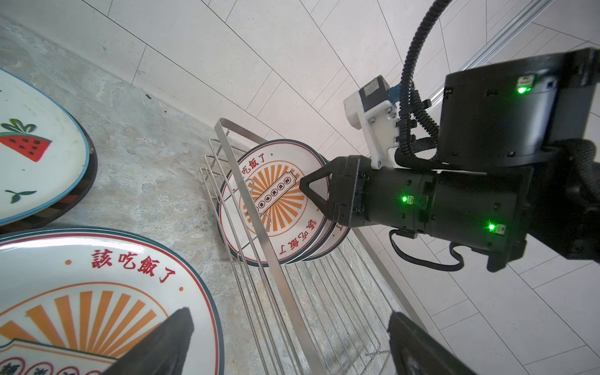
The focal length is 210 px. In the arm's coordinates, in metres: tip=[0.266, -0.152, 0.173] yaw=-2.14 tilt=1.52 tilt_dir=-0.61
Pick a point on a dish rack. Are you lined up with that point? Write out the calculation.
Dish rack: pixel (317, 319)
Where the gripper would land if it went straight down: below the image
Gap right in the image ~ 0.206 m
Gap up in the image ~ 0.159 m
Image right, in the arm's axes = (cos(yaw), sin(yaw)) = (cos(-2.14), sin(-2.14)) = (-0.539, -0.842)
Image up, in the arm's axes = (-sin(yaw), cos(yaw)) = (0.842, -0.539)
Move = gap right * image right + gap up * image up = 0.206 * (-0.539, -0.842) + 0.159 * (0.842, -0.539) = (0.023, -0.259) m
Target = tip + move = (0.266, -0.152) + (0.023, -0.259) = (0.289, -0.411) m
Distance to move = sqrt(0.023**2 + (-0.259)**2) = 0.260 m
Lined up (within 0.02 m)? 0.260 >= 0.02, so no
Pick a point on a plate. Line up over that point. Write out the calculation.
Plate: pixel (92, 285)
Where the gripper would land if it went straight down: below the image
Gap right in the image ~ -0.089 m
Gap up in the image ~ 0.061 m
Image right, in the arm's axes = (cos(yaw), sin(yaw)) = (cos(-2.14), sin(-2.14)) = (-0.539, -0.842)
Image up, in the arm's axes = (-sin(yaw), cos(yaw)) = (0.842, -0.539)
Move = gap right * image right + gap up * image up = -0.089 * (-0.539, -0.842) + 0.061 * (0.842, -0.539) = (0.099, 0.042) m
Target = tip + move = (0.266, -0.152) + (0.099, 0.042) = (0.365, -0.110) m
Distance to move = sqrt(0.099**2 + 0.042**2) = 0.108 m
Already lined up (within 0.02 m)? 0.108 >= 0.02, so no
